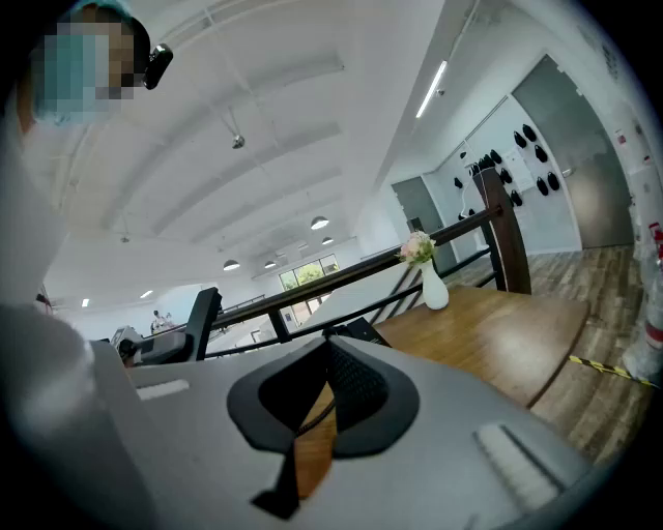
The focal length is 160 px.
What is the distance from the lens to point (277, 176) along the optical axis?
3.73m

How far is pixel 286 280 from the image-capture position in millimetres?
6688

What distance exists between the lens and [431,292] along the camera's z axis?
603 mm

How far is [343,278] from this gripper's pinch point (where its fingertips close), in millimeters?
693

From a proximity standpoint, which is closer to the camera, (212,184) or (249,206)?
(212,184)

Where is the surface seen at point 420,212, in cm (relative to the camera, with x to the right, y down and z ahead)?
(219.2, -117.6, 334.7)

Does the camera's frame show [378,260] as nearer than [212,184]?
Yes

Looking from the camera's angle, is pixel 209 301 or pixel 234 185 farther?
pixel 234 185

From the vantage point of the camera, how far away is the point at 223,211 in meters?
4.00

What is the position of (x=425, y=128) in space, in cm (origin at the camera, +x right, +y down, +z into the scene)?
(197.6, -271.4, 231.8)

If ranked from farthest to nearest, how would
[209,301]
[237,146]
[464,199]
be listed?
1. [464,199]
2. [237,146]
3. [209,301]

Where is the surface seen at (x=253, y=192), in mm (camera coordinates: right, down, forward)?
(-2054, -1922, 3869)

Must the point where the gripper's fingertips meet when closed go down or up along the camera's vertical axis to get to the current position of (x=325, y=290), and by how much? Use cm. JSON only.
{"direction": "down", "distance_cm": 9.6}

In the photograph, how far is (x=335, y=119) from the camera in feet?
8.74

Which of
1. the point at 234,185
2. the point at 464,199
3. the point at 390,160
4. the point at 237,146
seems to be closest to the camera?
the point at 237,146

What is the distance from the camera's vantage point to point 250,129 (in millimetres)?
2250

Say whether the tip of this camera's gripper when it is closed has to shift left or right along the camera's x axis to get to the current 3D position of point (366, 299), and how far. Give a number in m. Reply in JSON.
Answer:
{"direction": "right", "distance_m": 0.572}

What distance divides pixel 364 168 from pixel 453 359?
347.9 cm

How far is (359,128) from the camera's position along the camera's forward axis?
221.9 cm

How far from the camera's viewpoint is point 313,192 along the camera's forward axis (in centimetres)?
470.2

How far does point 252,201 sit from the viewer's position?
163.56 inches

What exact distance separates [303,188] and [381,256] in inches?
174.03

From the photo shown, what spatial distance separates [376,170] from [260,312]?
287.9cm

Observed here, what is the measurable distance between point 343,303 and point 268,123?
11.500 feet

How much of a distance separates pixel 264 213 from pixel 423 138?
479.6 cm

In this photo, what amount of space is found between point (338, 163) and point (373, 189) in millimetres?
1525

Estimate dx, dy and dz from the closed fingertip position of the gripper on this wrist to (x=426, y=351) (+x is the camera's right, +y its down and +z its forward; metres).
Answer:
(0.311, 0.225, 0.295)
